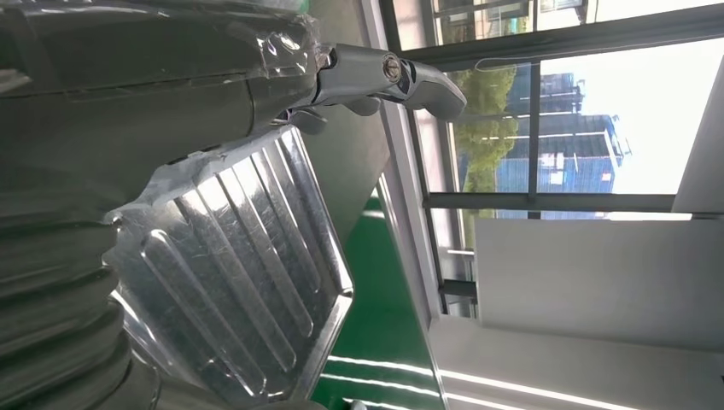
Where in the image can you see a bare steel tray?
[230, 283]

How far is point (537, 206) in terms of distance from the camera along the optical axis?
273.2 centimetres

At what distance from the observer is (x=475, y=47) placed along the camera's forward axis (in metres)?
2.39

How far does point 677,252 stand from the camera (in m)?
2.44

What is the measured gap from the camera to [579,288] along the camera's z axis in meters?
2.78

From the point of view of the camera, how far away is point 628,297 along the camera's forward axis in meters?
2.69

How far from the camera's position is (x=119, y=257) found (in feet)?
0.72
